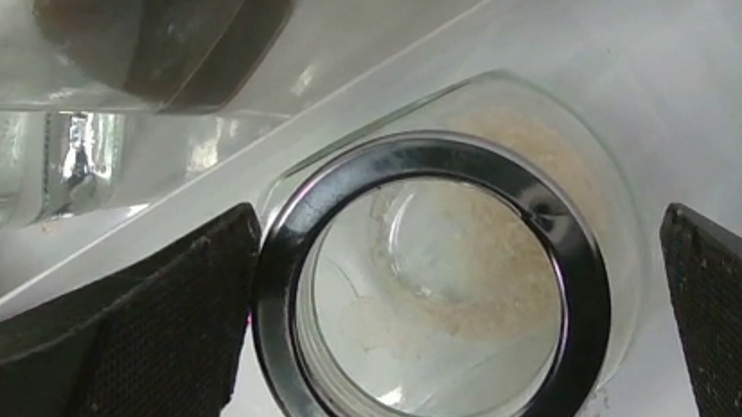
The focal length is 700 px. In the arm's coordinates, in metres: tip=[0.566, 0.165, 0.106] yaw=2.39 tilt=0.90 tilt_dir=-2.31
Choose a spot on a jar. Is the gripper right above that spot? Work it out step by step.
Jar: pixel (455, 270)
Spot straight below the gripper: (463, 195)
Error right in the image ≈ -0.003 m
Error up in the image ≈ -0.025 m
Image right, in the arm's axes = (cos(yaw), sin(yaw)) = (cos(2.39), sin(2.39)) = (-0.731, 0.683)
Image up, in the arm's axes = (-sin(yaw), cos(yaw)) = (-0.683, -0.731)
Move = error right · image right + error up · image up = -0.003 · (-0.731, 0.683) + (-0.025) · (-0.683, -0.731) = (0.019, 0.016) m
Target = tip + move = (0.566, 0.165) + (0.019, 0.016) = (0.585, 0.181) m
Length of the move = √(0.019² + 0.016²) = 0.025 m
Lined up (within 0.02 m)? 0.025 ≥ 0.02, so no
